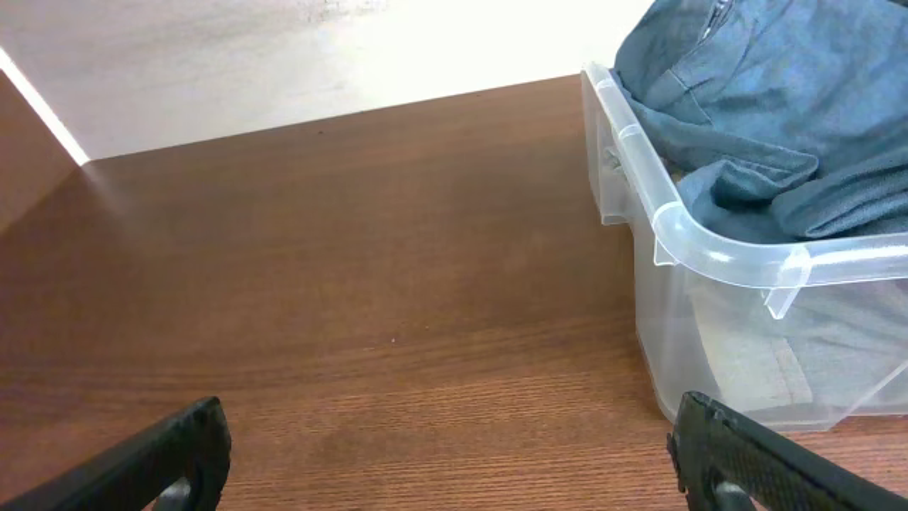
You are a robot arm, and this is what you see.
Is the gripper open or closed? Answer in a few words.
It is open.

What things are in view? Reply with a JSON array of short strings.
["brown wooden surface", "clear plastic bin", "blue fabric item", "two black gripper fingers", "white wall"]

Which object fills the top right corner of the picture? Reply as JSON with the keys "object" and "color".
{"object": "crumpled fabric item", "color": "blue"}

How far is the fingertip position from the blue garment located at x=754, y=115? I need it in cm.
22.0

